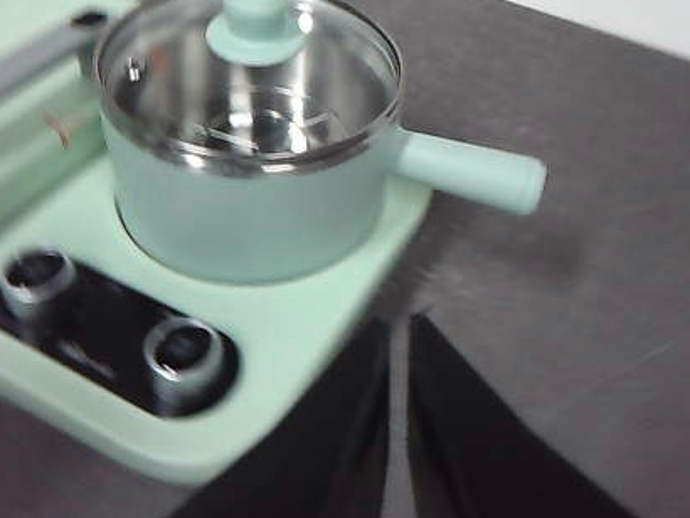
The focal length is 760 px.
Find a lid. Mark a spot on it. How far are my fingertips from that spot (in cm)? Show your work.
Where the fingertips would meet: pixel (401, 342), depth: about 12.3 cm
Lid: pixel (207, 78), depth: about 43.7 cm
Forward = object depth - fingertip depth = 43.7 - 12.3 = 31.4 cm
Right of the fingertips: about -10.9 cm
Down from the fingertips: about -7.7 cm
Distance = sqrt(forward^2 + right^2 + down^2) = sqrt(31.4^2 + (-10.9)^2 + (-7.7)^2) = 34.1 cm
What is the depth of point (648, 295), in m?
0.50
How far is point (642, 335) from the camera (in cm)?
47.7
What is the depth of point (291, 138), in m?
0.45
